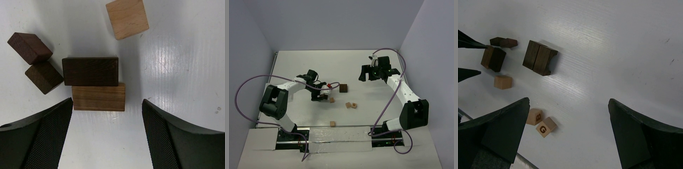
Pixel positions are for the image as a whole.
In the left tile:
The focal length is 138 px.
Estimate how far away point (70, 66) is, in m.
0.14
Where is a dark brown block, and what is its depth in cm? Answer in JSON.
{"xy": [90, 71], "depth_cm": 14.4}
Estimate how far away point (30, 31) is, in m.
0.15
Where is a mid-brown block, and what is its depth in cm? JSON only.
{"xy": [98, 98], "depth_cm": 15.1}
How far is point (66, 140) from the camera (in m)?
0.19
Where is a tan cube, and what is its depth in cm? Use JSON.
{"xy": [127, 18], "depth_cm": 11.2}
